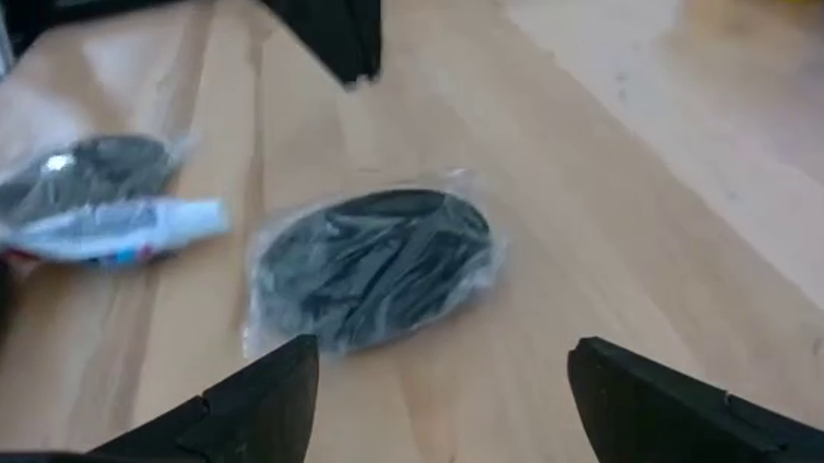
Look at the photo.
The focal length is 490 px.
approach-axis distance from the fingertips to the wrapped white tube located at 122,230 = 0.107 meters.
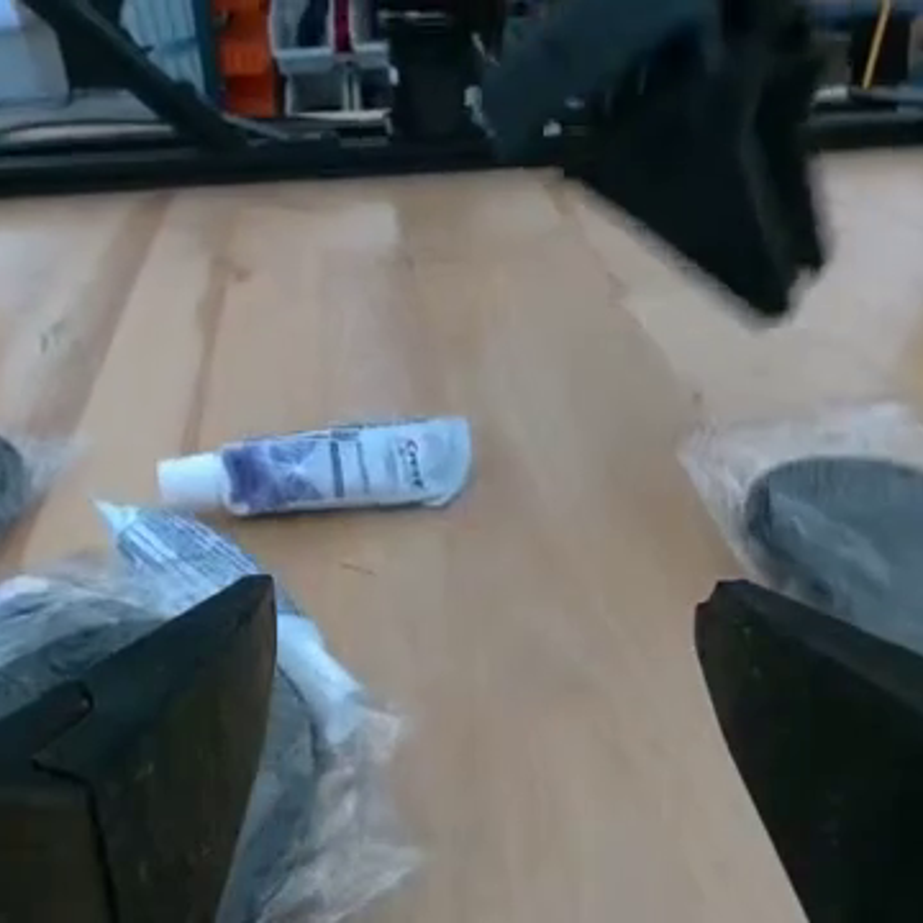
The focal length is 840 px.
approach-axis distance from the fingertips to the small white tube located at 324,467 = 0.147 meters.
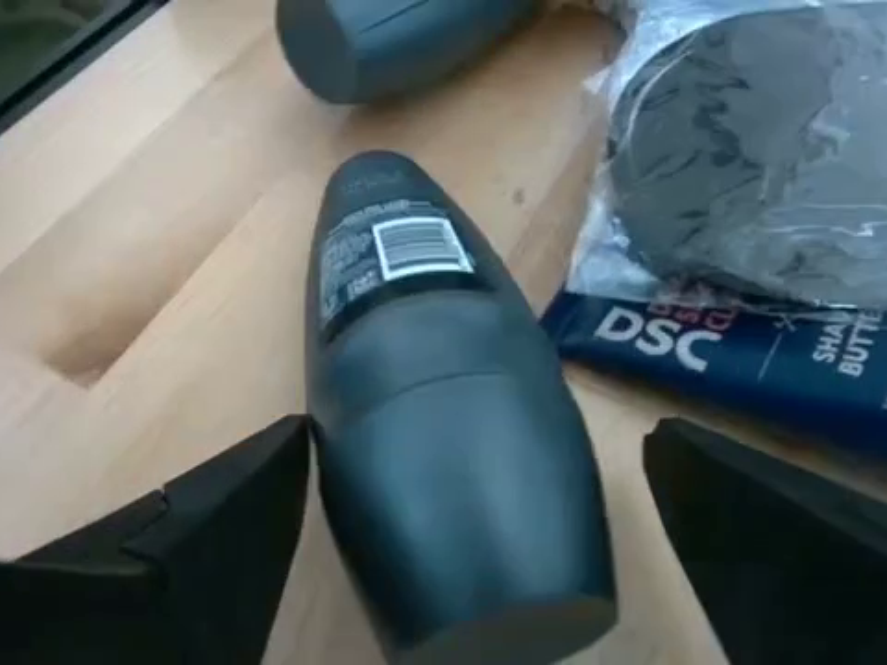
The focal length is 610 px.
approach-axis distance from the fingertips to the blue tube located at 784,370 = 0.005 meters.
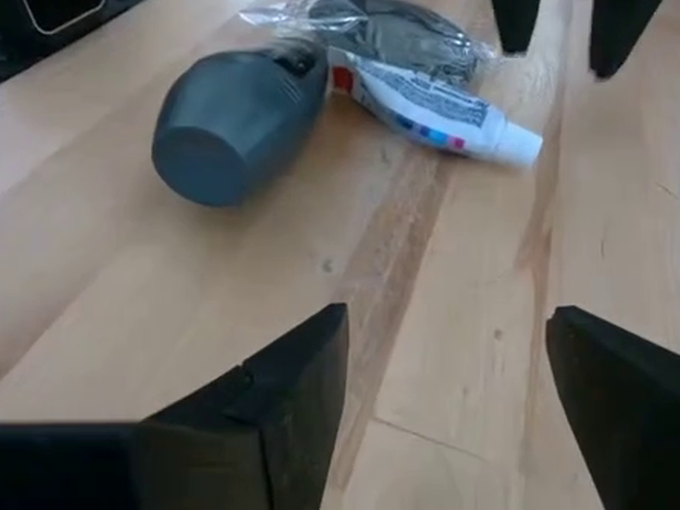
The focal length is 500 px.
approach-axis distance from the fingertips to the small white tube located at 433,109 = 0.122 meters.
